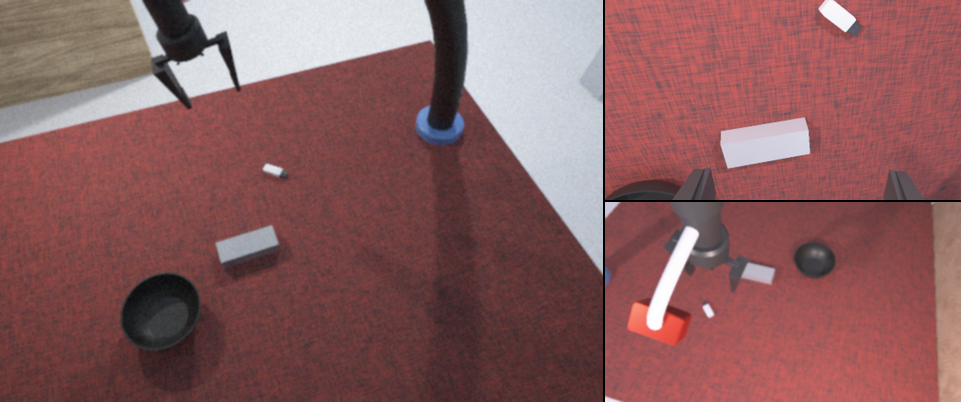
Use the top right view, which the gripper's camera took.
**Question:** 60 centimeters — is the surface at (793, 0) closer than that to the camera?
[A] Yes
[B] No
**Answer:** A

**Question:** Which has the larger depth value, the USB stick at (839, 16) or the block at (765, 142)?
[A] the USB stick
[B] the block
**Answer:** B

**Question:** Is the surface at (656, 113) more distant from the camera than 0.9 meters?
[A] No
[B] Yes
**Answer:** A

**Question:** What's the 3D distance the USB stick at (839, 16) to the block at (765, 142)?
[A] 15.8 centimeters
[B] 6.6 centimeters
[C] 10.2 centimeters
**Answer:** A

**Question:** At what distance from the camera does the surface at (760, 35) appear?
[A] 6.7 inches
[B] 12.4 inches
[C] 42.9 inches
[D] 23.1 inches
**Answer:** B

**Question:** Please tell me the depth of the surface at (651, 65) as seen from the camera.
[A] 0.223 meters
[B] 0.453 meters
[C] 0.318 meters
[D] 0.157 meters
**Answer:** C

